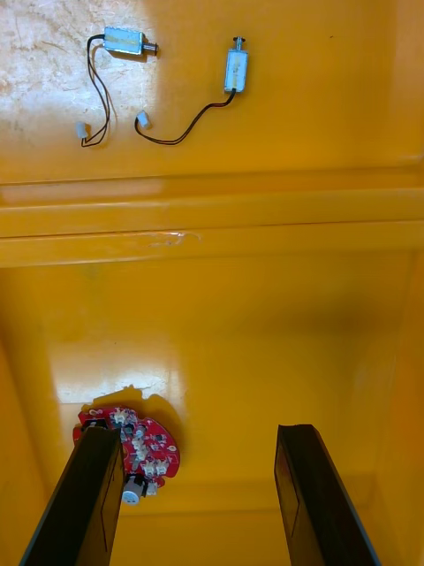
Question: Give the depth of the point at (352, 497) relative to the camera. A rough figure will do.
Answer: Roughly 316 millimetres

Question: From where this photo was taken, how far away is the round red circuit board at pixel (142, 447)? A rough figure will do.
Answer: Roughly 277 millimetres

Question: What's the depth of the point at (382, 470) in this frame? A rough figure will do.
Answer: Roughly 294 millimetres

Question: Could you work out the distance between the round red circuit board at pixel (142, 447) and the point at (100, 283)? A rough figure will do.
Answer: Roughly 138 millimetres

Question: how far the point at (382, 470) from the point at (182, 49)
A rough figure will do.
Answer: Roughly 353 millimetres

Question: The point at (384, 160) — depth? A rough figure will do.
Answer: Roughly 215 millimetres

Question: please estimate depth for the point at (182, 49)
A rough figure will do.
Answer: Roughly 194 millimetres

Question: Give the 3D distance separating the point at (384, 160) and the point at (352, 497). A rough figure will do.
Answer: Roughly 295 millimetres

